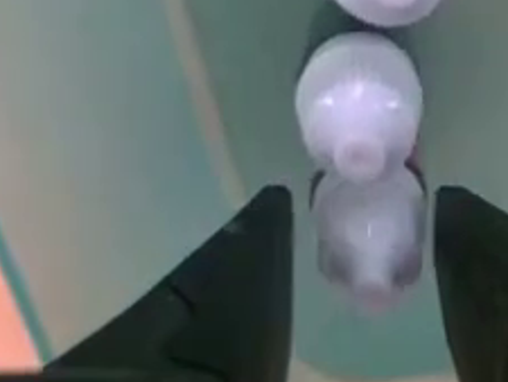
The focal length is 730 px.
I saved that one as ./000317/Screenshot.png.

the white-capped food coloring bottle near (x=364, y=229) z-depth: 4.1 inches
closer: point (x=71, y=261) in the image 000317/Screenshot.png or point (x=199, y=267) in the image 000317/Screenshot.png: Point (x=199, y=267) in the image 000317/Screenshot.png
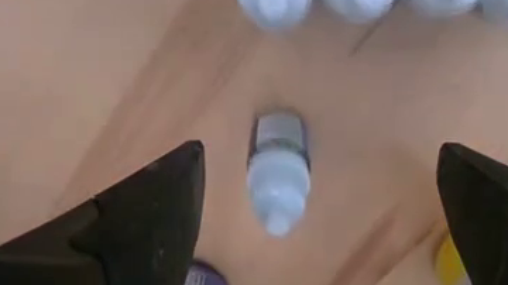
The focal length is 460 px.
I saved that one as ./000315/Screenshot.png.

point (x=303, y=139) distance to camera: 5.6 inches
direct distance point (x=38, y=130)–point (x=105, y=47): 1.6 inches
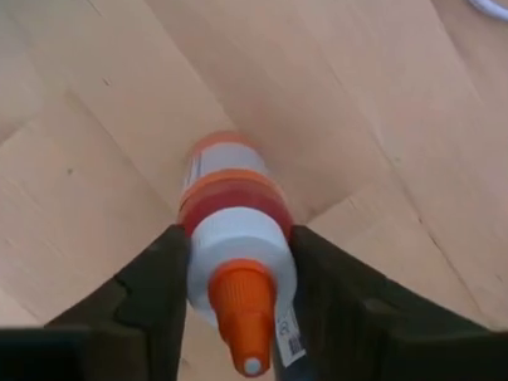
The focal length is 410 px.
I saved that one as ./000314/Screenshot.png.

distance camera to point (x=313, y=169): 7.6 inches
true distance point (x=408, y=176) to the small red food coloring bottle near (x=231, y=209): 4.9 inches
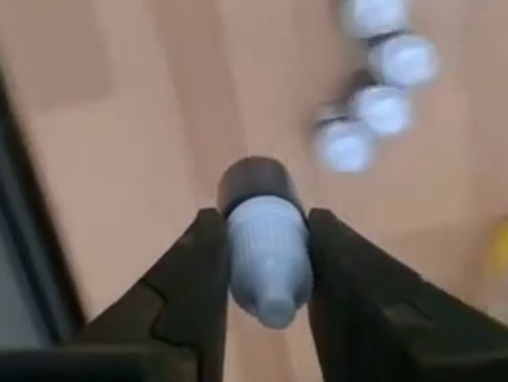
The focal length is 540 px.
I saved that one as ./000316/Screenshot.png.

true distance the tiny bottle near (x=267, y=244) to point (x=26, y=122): 6.8 inches
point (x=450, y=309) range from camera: 2.7 inches
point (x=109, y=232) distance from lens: 9.9 inches
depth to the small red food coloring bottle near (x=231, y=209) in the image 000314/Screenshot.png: 4.2 inches
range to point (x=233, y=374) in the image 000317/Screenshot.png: 2.4 inches
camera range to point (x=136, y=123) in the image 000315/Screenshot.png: 6.1 inches
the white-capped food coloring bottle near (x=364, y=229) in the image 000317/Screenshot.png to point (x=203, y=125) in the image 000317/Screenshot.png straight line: 1.8 inches
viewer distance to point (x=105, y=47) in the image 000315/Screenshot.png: 5.6 inches
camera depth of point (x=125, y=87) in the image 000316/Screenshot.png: 8.8 inches
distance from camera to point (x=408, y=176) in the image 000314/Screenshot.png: 7.9 inches
